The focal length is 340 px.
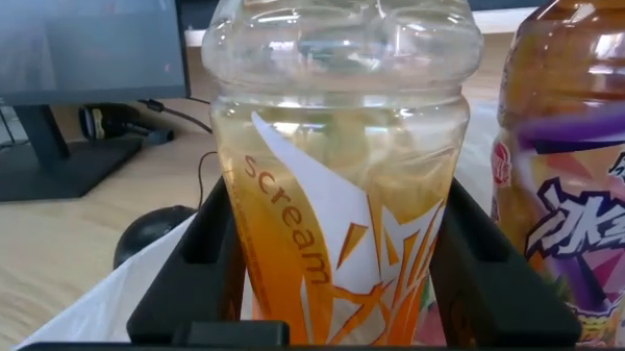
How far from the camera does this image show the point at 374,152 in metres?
0.069

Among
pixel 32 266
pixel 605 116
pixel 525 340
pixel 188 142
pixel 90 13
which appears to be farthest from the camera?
pixel 188 142

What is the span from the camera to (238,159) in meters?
0.074

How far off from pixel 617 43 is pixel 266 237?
109mm

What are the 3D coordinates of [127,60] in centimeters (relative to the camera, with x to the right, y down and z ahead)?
(-22.7, -14.1, 41.5)

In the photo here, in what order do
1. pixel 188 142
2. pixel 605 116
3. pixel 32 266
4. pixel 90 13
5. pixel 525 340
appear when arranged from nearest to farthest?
pixel 525 340 → pixel 605 116 → pixel 32 266 → pixel 90 13 → pixel 188 142

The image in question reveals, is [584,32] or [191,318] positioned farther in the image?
[584,32]

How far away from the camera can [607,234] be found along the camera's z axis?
0.111 meters

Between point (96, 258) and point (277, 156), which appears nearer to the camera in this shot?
point (277, 156)

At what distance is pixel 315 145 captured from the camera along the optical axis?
6.7 cm

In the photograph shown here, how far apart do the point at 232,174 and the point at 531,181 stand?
0.102m

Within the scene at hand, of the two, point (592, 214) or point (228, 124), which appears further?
point (592, 214)

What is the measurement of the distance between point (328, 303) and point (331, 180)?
3.4 centimetres

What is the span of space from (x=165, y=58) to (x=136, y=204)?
18.0cm

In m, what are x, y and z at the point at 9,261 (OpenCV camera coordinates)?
(-0.291, 0.083, 0.325)

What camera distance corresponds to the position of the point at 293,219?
0.244 ft

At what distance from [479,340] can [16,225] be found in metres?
0.491

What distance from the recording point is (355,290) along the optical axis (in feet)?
0.270

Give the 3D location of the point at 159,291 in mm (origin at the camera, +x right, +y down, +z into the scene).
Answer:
(-32, 24, 72)

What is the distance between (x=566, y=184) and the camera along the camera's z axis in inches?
4.29

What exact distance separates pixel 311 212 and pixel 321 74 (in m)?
0.028

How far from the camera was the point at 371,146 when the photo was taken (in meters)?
0.068

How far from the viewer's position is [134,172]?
0.489 m
